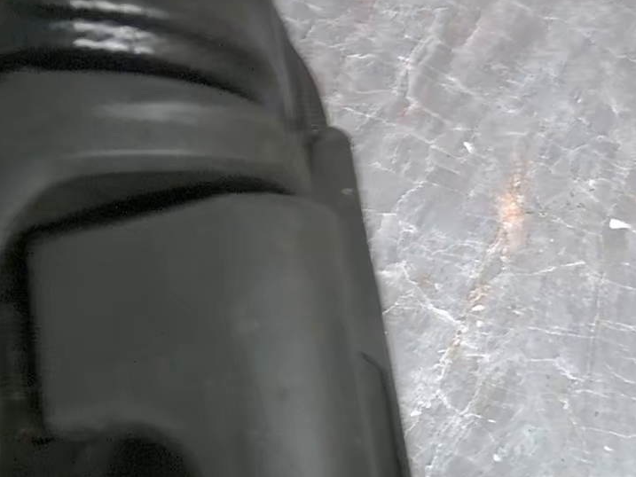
The distance from the camera to the spot at pixel (539, 58) is 314 millimeters.
From where the picture was taken, the spot at pixel (485, 28) is about 320 millimeters away.
The spot at pixel (581, 107) is at a depth of 306 millimeters.
